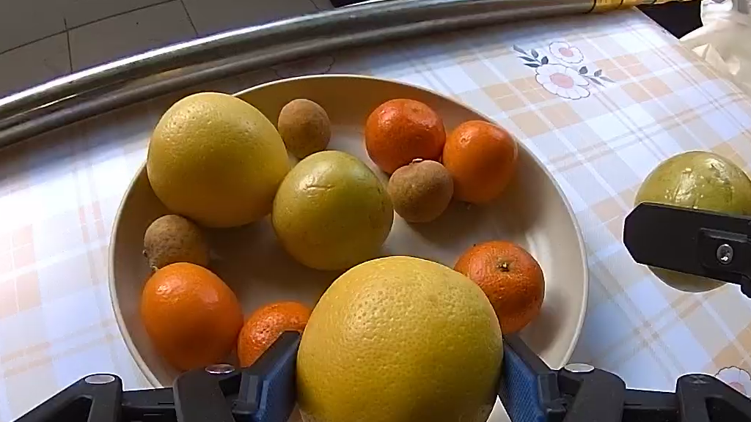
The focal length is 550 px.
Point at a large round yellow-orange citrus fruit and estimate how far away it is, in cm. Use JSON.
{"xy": [401, 341], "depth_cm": 11.6}
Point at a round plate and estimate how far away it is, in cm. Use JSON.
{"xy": [532, 216], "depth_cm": 25.1}
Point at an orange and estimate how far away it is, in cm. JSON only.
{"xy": [189, 312], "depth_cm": 17.6}
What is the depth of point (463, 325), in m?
0.12
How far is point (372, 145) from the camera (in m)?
0.25
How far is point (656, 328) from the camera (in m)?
0.24
